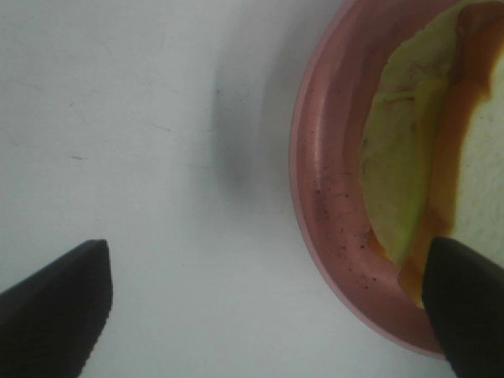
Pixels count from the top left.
Which way is the sandwich seen at (x=498, y=152) from the fingertips, left or right, and how far? -> Right by 93 millimeters
Find the gripper-frame vertical offset from the pointing axis to the sandwich seen at (x=498, y=152). -> Up by 15 millimeters
Is the gripper currently to the right of the round pink plate seen at (x=322, y=203), so that it must move left? -> No
How far in the gripper's pointing direction does the sandwich seen at (x=498, y=152) lie beyond the fingertips? -> Approx. 55 millimeters
How far to go forward till I'm level with the round pink plate seen at (x=322, y=203)? -> Approx. 89 millimeters
